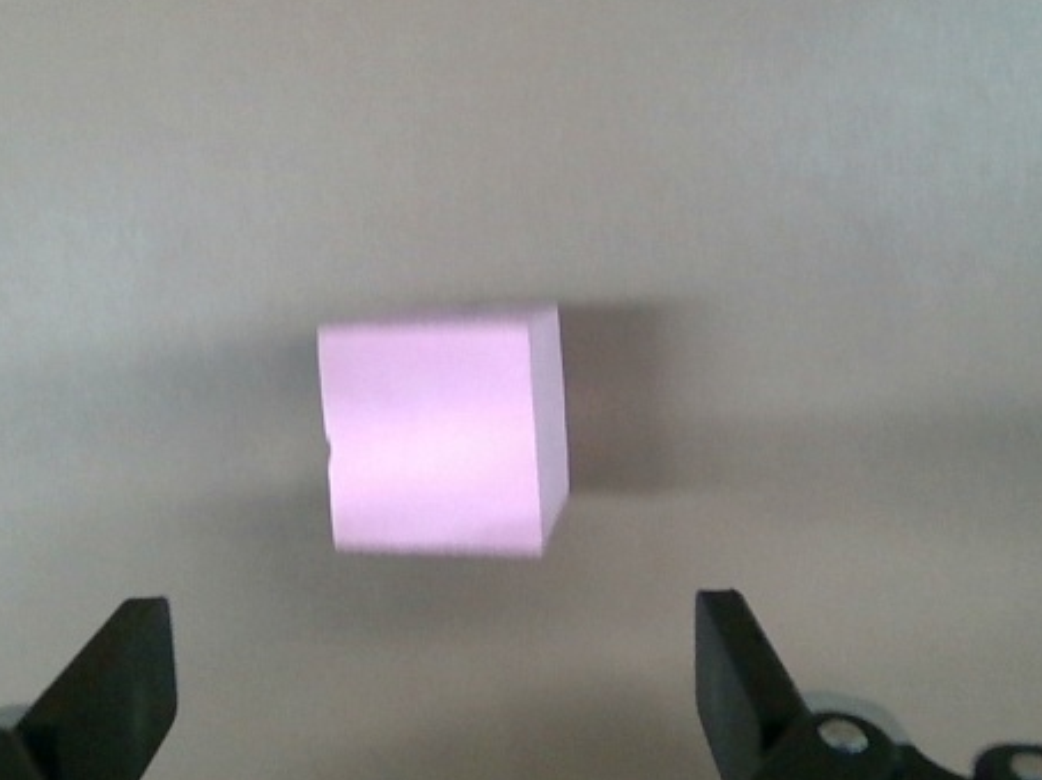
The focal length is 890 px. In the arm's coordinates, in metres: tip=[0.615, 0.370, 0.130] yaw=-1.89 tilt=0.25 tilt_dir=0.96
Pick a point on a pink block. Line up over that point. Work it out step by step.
Pink block: at (441, 409)
Where the gripper would land: (518, 493)
Gap right in the picture ≈ -0.021 m
Gap up in the picture ≈ 0.023 m
Picture right, in the arm's axes = (cos(yaw), sin(yaw)) = (cos(-1.89), sin(-1.89)) = (-0.314, -0.949)
Picture up, in the arm's axes = (-sin(yaw), cos(yaw)) = (0.949, -0.314)
Move = gap right × picture right + gap up × picture up = -0.021 × (-0.314, -0.949) + 0.023 × (0.949, -0.314) = (0.028, 0.013) m
New position = tip + move = (0.615, 0.370) + (0.028, 0.013) = (0.643, 0.383) m
Distance to move = √(0.028² + 0.013²) = 0.031 m
Lined up to begin with (within 0.02 m)? 0.031 ≥ 0.02, so no
